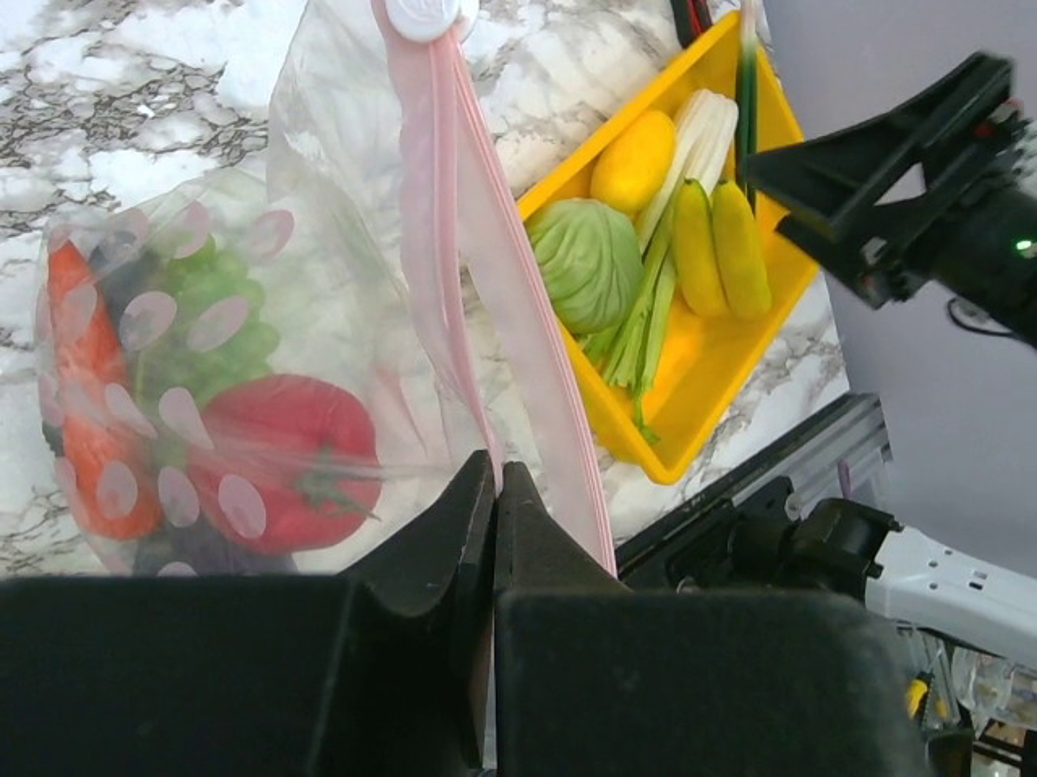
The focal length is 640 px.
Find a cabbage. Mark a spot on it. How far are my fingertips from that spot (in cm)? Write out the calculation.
Where the fingertips would meet: at (495, 476), depth ≈ 14.9 cm
Cabbage: at (585, 242), depth ≈ 42.8 cm
Forward = object depth - fingertip depth = 42.8 - 14.9 = 27.9 cm
Right of the fingertips ≈ 4.9 cm
Down from the fingertips ≈ -12.3 cm
Total distance = √(forward² + right² + down²) = √(27.9² + 4.9² + (-12.3)²) = 30.9 cm
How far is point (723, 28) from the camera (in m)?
0.55
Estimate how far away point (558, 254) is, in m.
0.43
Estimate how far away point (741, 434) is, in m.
0.65
